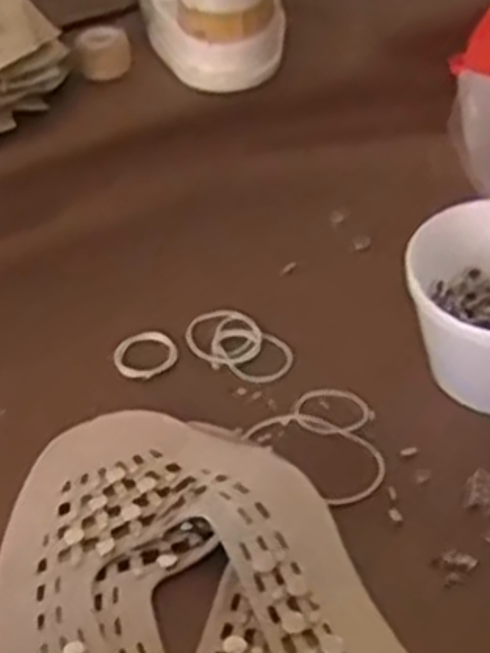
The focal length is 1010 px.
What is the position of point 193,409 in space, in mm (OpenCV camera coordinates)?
(-33, 53, 641)

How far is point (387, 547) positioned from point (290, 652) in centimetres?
8.3

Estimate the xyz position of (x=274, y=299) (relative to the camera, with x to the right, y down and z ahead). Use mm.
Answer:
(20, -18, 713)

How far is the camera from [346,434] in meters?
0.605

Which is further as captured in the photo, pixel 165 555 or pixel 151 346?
pixel 151 346

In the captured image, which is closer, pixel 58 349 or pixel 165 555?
pixel 165 555

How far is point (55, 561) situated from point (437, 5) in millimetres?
611

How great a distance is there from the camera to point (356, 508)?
1.839 feet

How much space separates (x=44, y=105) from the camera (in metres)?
0.754

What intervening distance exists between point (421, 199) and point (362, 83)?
13.3 centimetres

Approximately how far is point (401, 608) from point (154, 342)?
25.0 centimetres

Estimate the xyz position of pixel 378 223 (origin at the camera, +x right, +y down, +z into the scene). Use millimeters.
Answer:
(97, -75, 761)

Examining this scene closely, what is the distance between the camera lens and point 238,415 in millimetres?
632

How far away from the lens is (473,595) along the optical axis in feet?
1.736

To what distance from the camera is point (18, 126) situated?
2.439 ft

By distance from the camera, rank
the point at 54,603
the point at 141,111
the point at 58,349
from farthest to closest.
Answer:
the point at 141,111 > the point at 58,349 > the point at 54,603

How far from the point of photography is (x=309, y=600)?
511mm

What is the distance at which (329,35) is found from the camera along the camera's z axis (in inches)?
33.94

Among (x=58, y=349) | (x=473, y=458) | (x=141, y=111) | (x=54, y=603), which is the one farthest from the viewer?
(x=141, y=111)

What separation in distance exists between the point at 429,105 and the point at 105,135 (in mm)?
274

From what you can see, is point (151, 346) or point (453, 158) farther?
point (453, 158)

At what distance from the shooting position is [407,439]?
604mm

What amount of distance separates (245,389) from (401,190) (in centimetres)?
23.7
